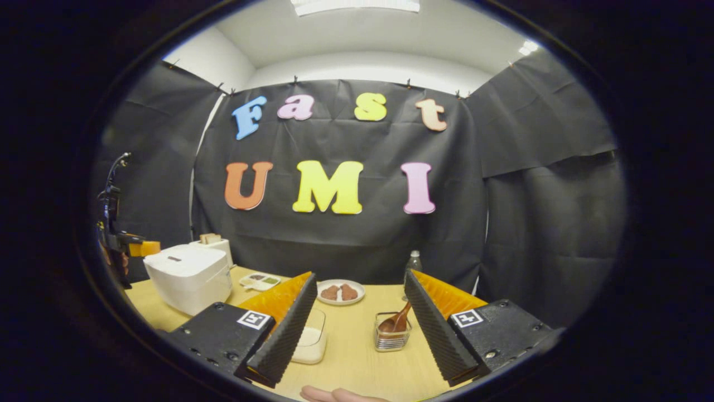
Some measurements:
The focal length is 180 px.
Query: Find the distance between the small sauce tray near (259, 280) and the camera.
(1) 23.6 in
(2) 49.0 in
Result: 1
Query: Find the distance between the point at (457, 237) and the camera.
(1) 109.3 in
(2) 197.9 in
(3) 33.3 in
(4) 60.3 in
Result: 3
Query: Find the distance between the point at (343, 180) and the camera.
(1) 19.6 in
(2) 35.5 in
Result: 2
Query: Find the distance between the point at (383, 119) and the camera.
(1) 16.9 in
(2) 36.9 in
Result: 2
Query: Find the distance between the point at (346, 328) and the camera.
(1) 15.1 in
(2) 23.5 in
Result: 1
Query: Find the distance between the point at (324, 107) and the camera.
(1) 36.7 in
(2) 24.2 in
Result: 1
